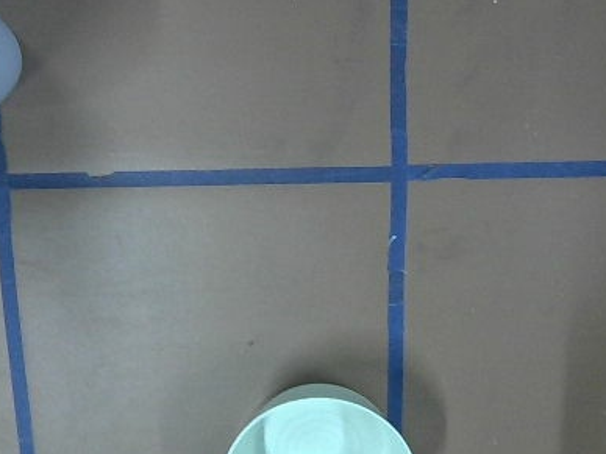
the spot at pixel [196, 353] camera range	18.3 inches.
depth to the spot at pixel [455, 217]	17.3 inches.
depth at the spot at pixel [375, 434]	18.5 inches.
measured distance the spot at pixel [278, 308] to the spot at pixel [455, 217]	4.9 inches.
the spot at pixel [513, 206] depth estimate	17.2 inches.
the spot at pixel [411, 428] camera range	18.7 inches.
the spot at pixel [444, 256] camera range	17.6 inches.
